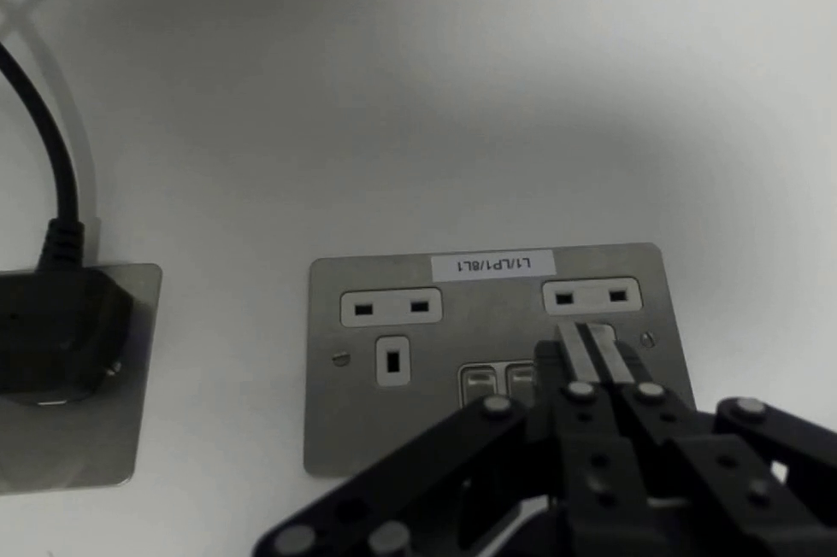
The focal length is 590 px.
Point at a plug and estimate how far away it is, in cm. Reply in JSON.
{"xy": [36, 323], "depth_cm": 20.0}
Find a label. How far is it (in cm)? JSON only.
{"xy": [492, 265], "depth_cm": 24.3}
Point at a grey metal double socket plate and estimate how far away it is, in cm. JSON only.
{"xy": [362, 414], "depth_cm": 21.7}
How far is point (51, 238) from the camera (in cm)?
22.2
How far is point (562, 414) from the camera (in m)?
0.116
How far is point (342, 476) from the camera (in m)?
0.209
